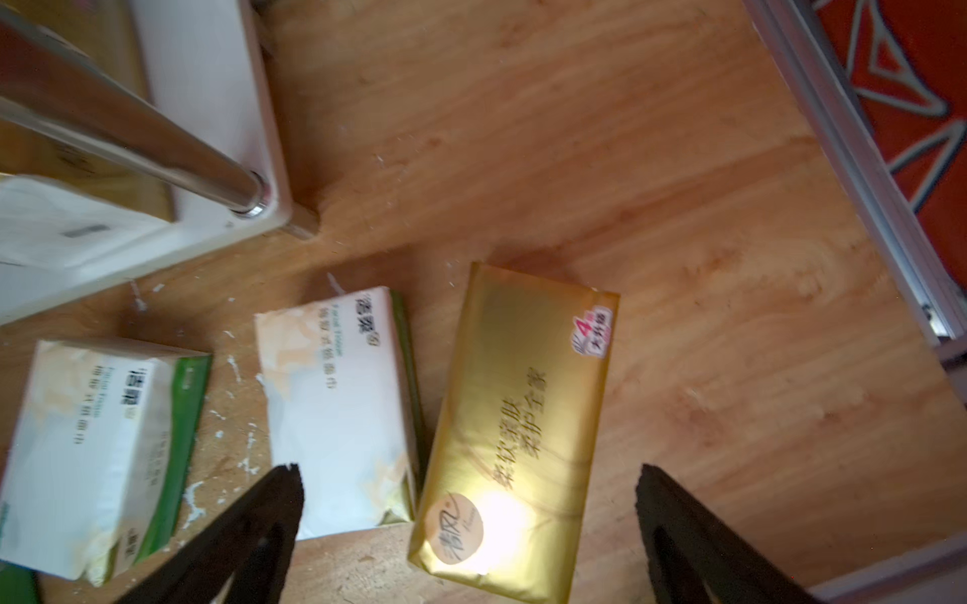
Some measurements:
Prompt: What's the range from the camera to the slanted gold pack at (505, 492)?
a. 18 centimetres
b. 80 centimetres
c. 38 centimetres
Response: a.

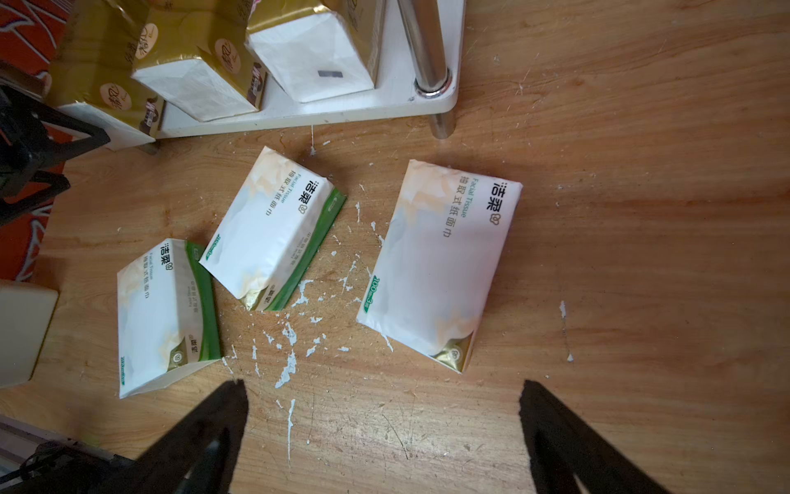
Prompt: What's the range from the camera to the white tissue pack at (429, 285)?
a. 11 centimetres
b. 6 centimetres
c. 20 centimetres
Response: c.

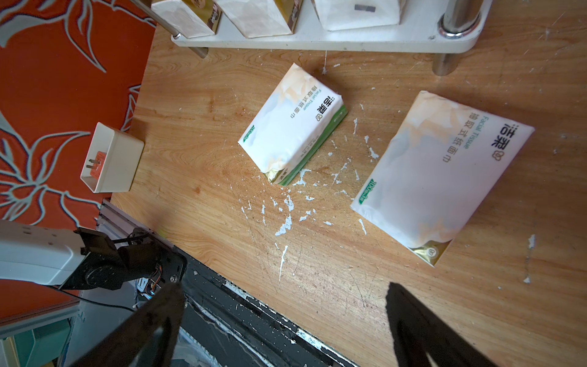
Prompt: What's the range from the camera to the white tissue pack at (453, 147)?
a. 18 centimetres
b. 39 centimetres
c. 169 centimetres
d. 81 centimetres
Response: a.

